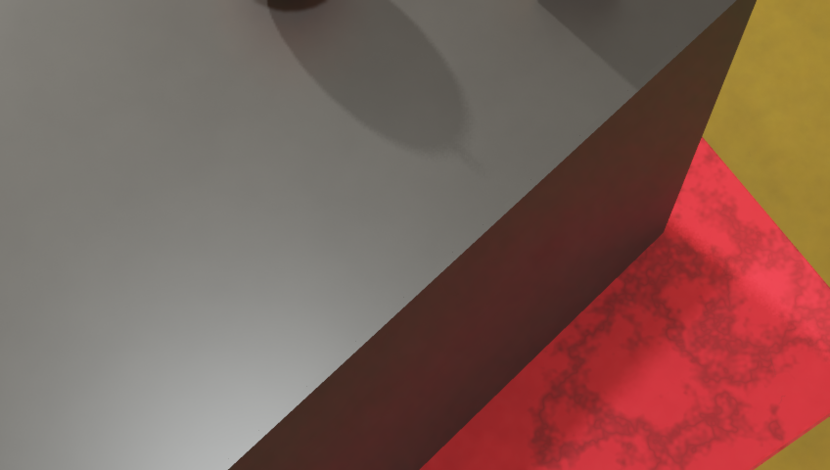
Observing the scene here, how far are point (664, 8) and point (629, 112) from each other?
2.44 inches

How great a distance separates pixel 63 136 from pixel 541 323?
40.2cm

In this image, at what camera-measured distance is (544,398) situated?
3.636ft

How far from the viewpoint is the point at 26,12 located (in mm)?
816

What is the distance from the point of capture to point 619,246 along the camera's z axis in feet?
3.495

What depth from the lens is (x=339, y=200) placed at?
770 mm

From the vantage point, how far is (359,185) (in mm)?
774

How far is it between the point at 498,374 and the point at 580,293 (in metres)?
0.088

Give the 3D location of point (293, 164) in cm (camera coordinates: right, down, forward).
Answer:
(-6.5, -3.7, 77.9)

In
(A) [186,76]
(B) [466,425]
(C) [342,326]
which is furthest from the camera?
(B) [466,425]

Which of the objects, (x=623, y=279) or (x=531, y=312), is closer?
(x=531, y=312)

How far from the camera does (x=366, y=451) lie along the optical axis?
91.2cm

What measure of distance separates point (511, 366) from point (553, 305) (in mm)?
69

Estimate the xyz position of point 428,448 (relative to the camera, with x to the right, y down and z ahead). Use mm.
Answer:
(10, 154, 1055)

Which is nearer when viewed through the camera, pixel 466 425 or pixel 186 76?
pixel 186 76

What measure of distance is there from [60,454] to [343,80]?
24.9 centimetres

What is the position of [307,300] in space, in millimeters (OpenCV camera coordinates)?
(-55, 33, 747)

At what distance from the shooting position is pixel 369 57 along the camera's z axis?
31.73 inches

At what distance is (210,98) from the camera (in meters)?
0.795

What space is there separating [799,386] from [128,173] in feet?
1.897

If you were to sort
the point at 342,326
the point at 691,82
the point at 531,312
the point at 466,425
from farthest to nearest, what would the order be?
the point at 466,425
the point at 531,312
the point at 691,82
the point at 342,326

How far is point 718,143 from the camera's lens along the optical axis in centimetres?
194.1

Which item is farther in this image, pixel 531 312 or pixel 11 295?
pixel 531 312
